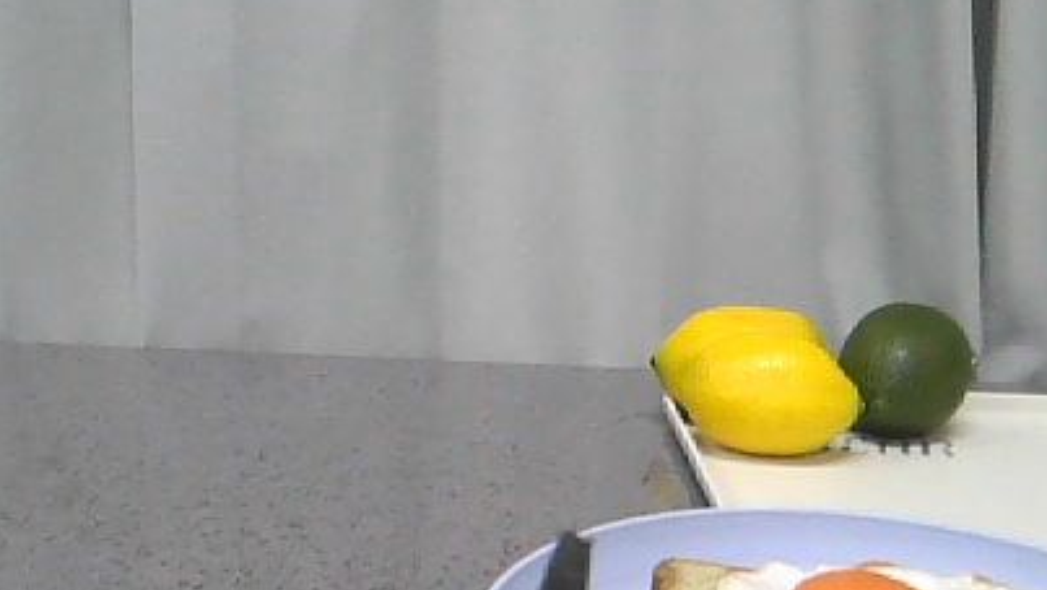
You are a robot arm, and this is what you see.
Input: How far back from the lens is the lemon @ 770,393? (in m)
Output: 0.588
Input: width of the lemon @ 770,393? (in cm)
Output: 8.0
